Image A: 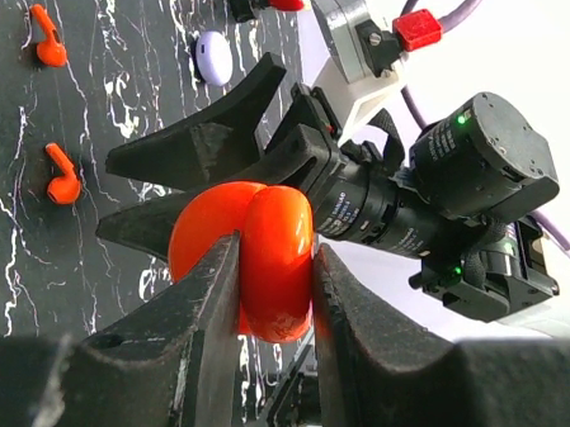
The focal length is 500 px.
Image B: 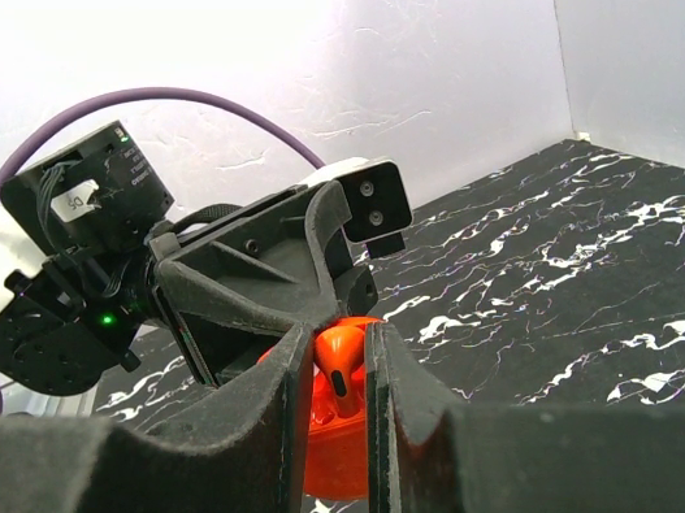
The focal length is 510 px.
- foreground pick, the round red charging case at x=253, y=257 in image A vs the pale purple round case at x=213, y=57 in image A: the round red charging case
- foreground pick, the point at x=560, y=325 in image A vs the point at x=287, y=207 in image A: the point at x=287, y=207 in image A
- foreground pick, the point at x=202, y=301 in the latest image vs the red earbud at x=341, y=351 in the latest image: the red earbud at x=341, y=351 in the latest image
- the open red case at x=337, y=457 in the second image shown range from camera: 143 millimeters
